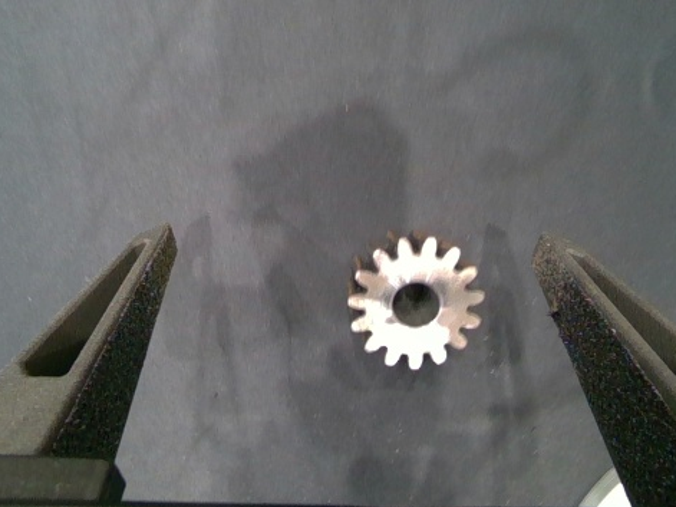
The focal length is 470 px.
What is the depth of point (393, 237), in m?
0.167
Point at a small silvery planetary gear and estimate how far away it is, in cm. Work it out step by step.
Pixel: (416, 300)
Opposite edges: (400, 239), (427, 352)
Apparent size = √((427 - 400)² + (352 - 239)²) = 116 px
Real size ≈ 3.7 cm
Distance from the camera = focal length × real size / apparent size = 470 × 3.7 / 116 = 15.0 cm
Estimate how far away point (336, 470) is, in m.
0.184
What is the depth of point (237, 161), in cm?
16.3
